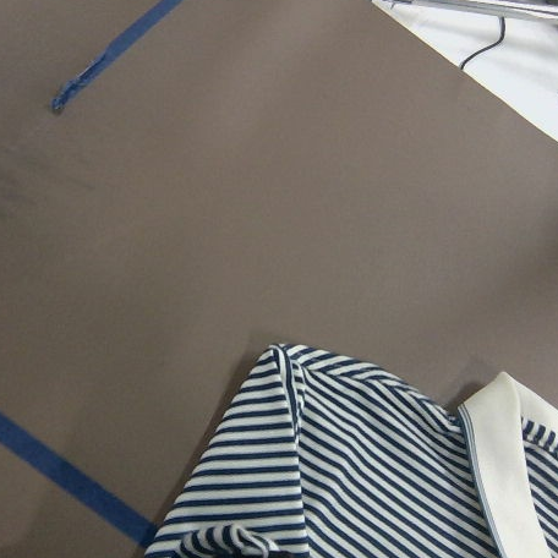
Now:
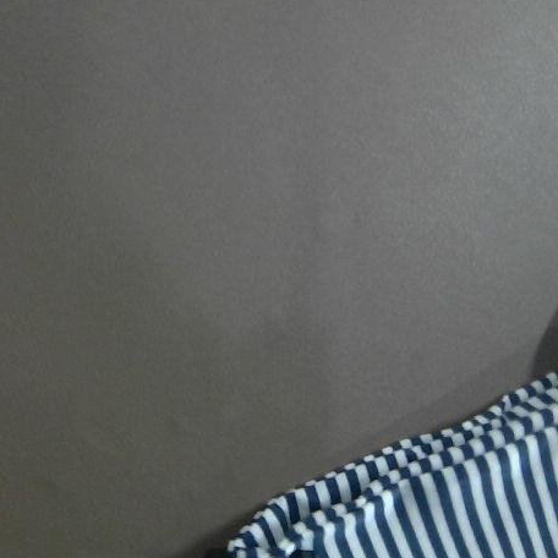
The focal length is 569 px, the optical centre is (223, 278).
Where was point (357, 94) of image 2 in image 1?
out of view
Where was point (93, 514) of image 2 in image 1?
out of view
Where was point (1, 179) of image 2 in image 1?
out of view
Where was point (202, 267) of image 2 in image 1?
out of view
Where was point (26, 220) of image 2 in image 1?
out of view
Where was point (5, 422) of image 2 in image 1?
out of view
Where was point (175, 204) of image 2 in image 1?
out of view
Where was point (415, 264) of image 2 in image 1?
out of view
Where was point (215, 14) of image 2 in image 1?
out of view
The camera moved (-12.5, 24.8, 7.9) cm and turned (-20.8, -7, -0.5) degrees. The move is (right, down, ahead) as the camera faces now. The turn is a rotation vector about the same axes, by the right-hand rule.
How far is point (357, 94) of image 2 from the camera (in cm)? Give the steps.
Same point in image 1: out of view, so can't triangulate
Depth: about 17.2 cm
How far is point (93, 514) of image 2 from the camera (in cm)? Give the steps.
Same point in image 1: out of view, so can't triangulate
Depth: about 15.1 cm
